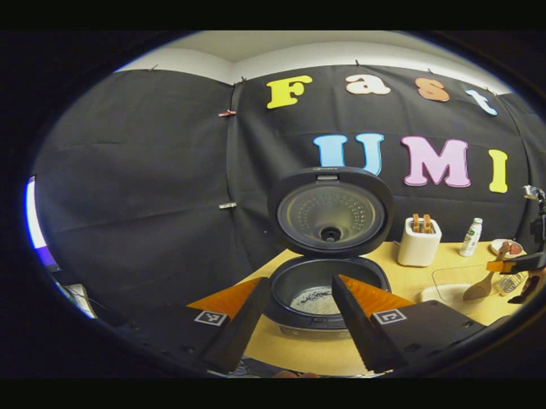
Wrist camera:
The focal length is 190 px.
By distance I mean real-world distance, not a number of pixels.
The point at x=156, y=211 and the point at x=233, y=76 are 120.3 cm apart.
Seen from the camera, the point at x=180, y=154 lies at a depth of 86.7 cm.
The estimated distance from the point at x=232, y=125 to the point at x=180, y=154 is 41.5 cm.
Along the camera's viewing axis, the point at x=359, y=165 is 77.3 cm out.
The point at x=156, y=211 appears at a camera distance of 78.9 cm.
In this image, the depth of the point at x=392, y=261 is roughly 55.4 cm.
Comparing the point at x=233, y=76 and the point at x=410, y=111, the more distant object is the point at x=233, y=76.
From where the picture was taken, the point at x=232, y=125 is about 107.1 cm away.
